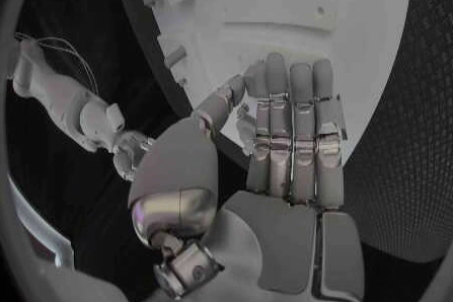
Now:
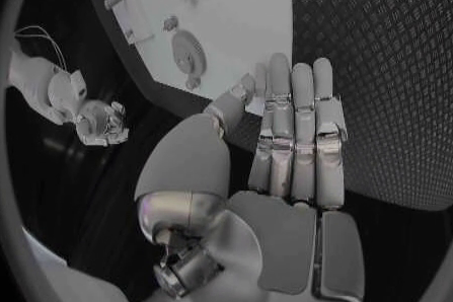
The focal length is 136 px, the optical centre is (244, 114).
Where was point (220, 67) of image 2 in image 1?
hidden
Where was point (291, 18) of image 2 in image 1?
[345, 161]
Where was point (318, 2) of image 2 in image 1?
[364, 159]
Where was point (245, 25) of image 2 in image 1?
hidden
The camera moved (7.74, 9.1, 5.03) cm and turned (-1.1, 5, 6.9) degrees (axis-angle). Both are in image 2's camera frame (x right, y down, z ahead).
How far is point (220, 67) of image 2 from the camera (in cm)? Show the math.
In image 1: hidden, so can't triangulate
Depth ≈ 17.5 cm
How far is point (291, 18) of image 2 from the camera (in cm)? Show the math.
In image 1: (345, 161)
Lens distortion: too large to triangulate
Depth ≈ 9.7 cm
